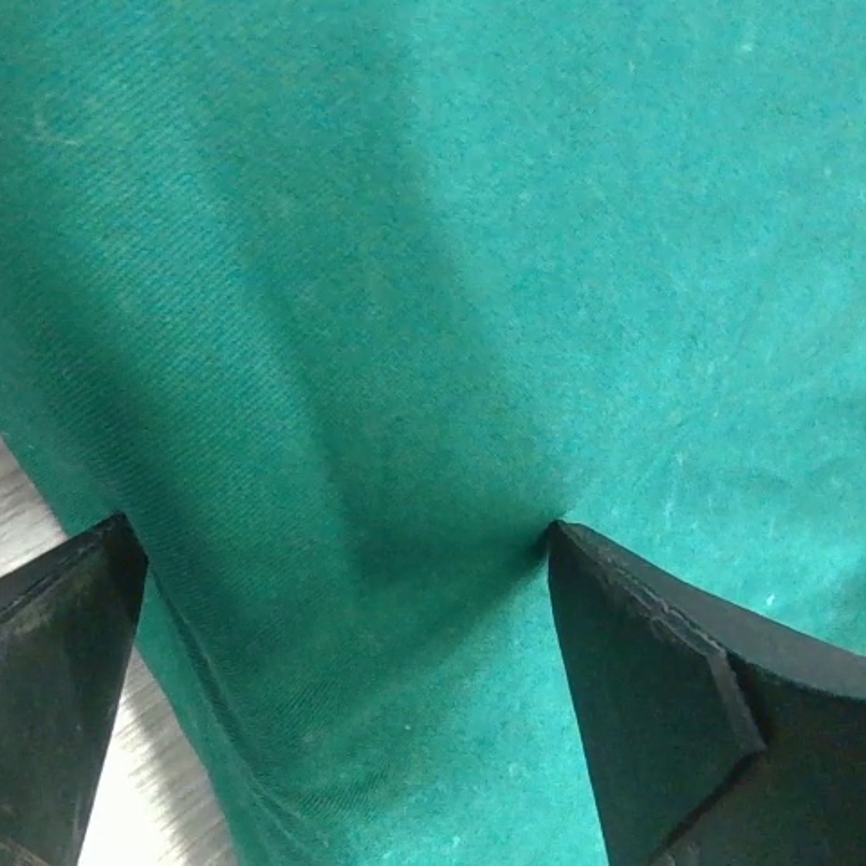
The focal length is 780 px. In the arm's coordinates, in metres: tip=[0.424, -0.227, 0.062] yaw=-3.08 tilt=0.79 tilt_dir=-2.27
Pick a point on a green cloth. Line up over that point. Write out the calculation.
Green cloth: at (406, 275)
Spot straight below the gripper: (343, 531)
Error right in the picture ≈ 0.006 m
Error up in the picture ≈ 0.049 m
Picture right, in the arm's axes = (cos(yaw), sin(yaw)) = (cos(-3.08), sin(-3.08)) = (-0.998, -0.062)
Picture up, in the arm's axes = (-sin(yaw), cos(yaw)) = (0.062, -0.998)
Move = error right × picture right + error up × picture up = 0.006 × (-0.998, -0.062) + 0.049 × (0.062, -0.998) = (-0.003, -0.049) m
Target = tip + move = (0.424, -0.227) + (-0.003, -0.049) = (0.421, -0.276) m
Length of the move = √((-0.003)² + (-0.049)²) = 0.049 m
Already lined up (within 0.02 m)? 0.049 ≥ 0.02, so no
